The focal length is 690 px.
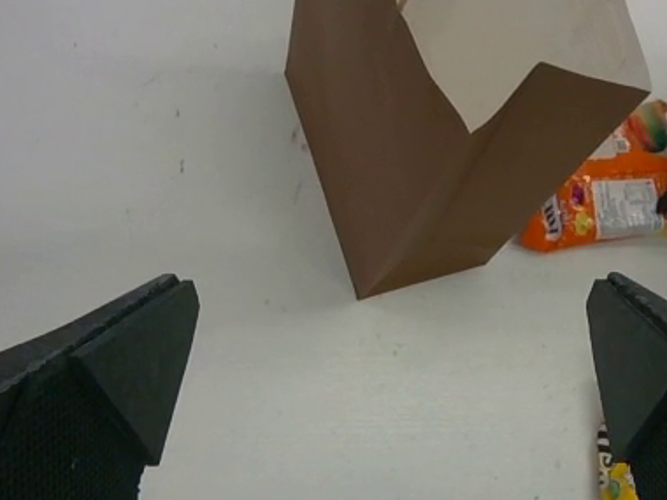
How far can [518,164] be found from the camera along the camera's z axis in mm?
354

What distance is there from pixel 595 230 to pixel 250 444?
31.2 cm

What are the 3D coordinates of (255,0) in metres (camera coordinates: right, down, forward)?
(-0.069, -0.223, 0.612)

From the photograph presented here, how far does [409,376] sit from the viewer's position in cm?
51.2

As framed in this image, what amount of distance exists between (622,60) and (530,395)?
295 mm

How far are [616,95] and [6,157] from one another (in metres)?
0.446

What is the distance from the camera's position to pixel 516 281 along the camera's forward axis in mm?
545

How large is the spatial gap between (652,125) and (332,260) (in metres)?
0.301

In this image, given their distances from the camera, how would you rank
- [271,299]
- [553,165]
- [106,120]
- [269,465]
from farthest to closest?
[106,120] > [271,299] > [269,465] > [553,165]

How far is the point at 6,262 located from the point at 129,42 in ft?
0.665

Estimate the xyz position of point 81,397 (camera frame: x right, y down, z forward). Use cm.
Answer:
(-3.9, 2.3, 11.4)

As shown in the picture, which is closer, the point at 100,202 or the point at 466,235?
the point at 466,235

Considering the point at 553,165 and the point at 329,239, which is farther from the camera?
the point at 329,239

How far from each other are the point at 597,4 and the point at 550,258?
283 mm

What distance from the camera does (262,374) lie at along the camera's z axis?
504 mm

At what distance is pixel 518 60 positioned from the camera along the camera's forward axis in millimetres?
290

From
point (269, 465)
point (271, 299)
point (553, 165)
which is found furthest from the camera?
point (271, 299)

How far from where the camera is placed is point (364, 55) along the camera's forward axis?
1.211 feet

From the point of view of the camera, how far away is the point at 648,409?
11.5cm

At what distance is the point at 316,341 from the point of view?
1.691 ft

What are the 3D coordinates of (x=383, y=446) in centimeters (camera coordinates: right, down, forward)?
(3.7, 13.9, 49.4)

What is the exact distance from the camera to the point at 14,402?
0.315 feet

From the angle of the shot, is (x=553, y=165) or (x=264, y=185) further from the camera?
(x=264, y=185)
